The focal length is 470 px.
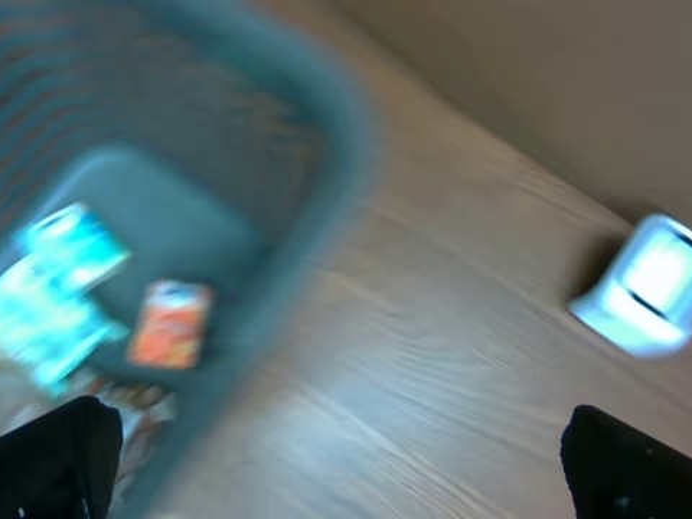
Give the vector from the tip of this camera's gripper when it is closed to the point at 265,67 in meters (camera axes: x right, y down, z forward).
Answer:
(-0.042, -0.141, 0.164)

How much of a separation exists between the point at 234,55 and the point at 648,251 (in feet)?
1.489

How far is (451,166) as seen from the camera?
569 millimetres

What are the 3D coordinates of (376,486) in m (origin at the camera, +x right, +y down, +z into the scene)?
(0.031, 0.227, 0.466)

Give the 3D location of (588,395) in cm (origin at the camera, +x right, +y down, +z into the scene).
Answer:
(27.2, 15.3, 52.7)

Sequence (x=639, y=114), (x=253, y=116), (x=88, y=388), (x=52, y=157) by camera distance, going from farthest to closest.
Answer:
(x=639, y=114) → (x=52, y=157) → (x=88, y=388) → (x=253, y=116)

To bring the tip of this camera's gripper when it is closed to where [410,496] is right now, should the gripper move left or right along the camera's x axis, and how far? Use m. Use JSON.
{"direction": "right", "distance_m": 0.067}

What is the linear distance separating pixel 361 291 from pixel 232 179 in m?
0.186

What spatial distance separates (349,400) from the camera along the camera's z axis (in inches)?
18.97

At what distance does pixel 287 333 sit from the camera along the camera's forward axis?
1.599 feet

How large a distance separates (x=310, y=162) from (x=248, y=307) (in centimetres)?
20.9

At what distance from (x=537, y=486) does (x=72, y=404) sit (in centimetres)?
52.4

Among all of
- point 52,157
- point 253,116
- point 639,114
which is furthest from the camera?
point 639,114

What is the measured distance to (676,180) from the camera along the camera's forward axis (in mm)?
512

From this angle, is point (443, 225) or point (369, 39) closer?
point (443, 225)

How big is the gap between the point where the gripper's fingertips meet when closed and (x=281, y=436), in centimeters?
39.8

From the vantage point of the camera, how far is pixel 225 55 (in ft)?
0.881

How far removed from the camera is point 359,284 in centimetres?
51.4

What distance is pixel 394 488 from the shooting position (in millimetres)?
468

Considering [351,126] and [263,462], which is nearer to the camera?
[351,126]

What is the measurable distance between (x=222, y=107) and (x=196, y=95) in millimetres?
23

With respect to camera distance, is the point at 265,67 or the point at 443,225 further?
the point at 443,225

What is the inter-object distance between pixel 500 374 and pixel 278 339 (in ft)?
0.805

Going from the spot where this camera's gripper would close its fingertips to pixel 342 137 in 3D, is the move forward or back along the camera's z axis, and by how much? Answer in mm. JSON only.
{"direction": "forward", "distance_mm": 146}

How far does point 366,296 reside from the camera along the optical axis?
512 mm

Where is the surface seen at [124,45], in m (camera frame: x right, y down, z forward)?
(-0.150, -0.145, 0.312)

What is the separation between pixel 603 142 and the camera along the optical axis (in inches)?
20.75
